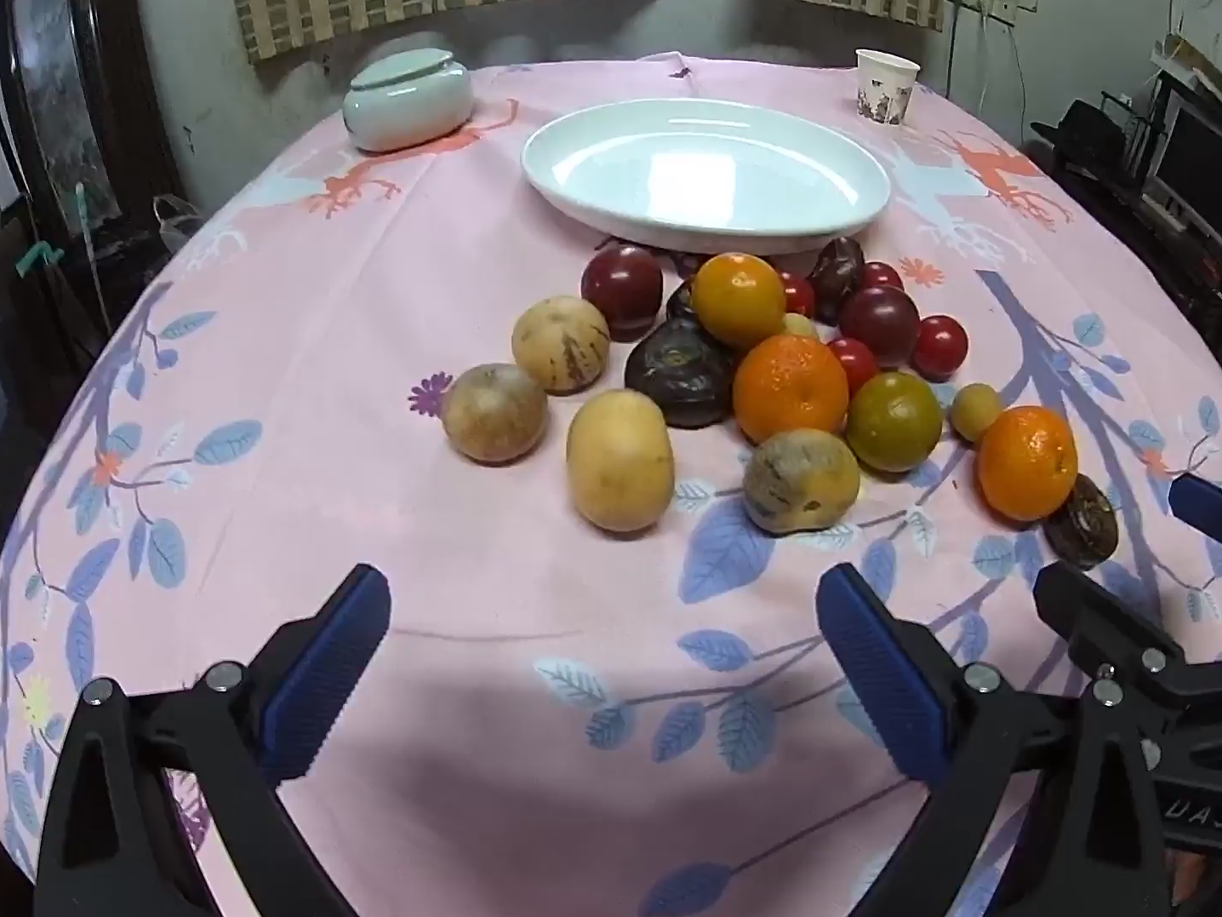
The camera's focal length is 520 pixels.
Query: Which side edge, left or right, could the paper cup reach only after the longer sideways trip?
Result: left
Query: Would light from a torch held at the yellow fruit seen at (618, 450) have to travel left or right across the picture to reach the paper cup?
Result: right
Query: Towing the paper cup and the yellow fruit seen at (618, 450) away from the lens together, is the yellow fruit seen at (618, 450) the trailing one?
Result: yes
